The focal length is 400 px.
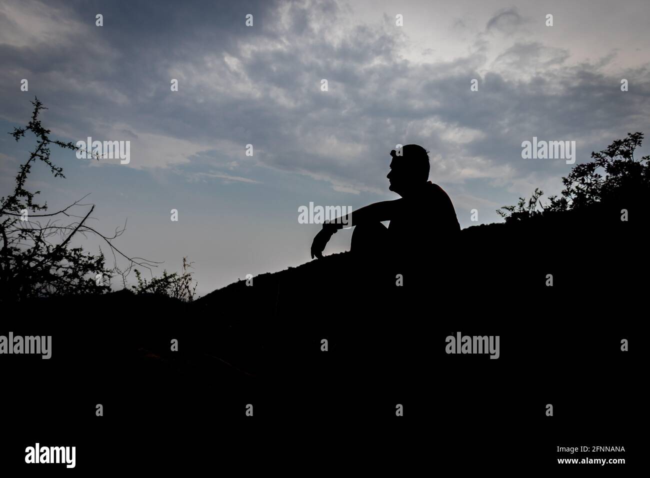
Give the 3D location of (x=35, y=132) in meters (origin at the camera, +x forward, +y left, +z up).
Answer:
(4.95, 3.61, 1.33)

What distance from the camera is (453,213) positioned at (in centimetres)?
339

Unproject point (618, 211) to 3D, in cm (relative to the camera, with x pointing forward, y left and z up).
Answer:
(924, -682, 65)

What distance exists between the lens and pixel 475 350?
188 inches

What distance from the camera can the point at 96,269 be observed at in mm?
5062

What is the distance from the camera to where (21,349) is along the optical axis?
338 centimetres

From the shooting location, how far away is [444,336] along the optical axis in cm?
336

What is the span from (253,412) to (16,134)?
452 cm

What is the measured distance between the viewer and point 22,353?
3318mm

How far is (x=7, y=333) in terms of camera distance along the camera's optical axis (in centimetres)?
368

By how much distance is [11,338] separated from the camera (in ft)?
11.6

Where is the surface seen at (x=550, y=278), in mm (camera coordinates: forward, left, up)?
(7414, -4204, -742)
